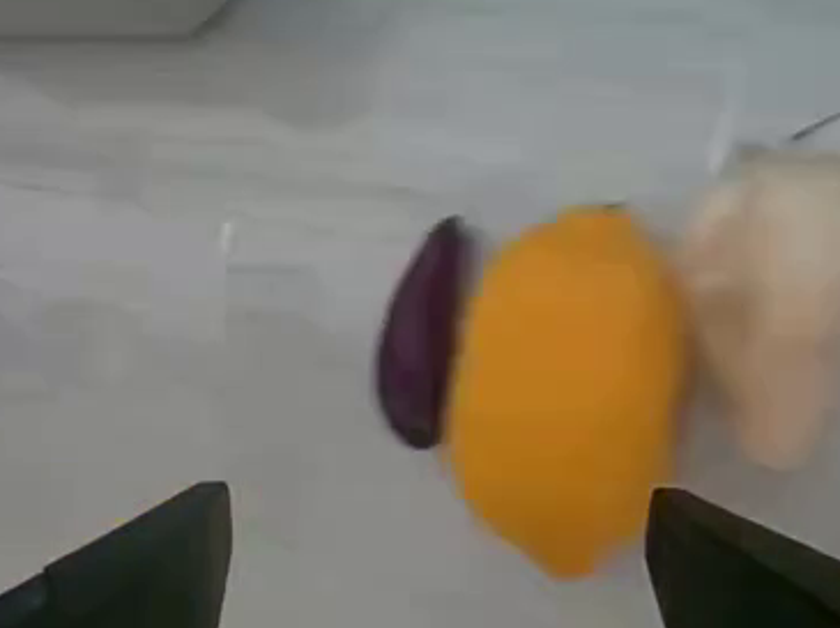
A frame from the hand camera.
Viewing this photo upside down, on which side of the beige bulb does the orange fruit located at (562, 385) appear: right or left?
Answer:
right
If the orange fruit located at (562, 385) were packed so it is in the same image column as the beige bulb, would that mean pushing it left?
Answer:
no
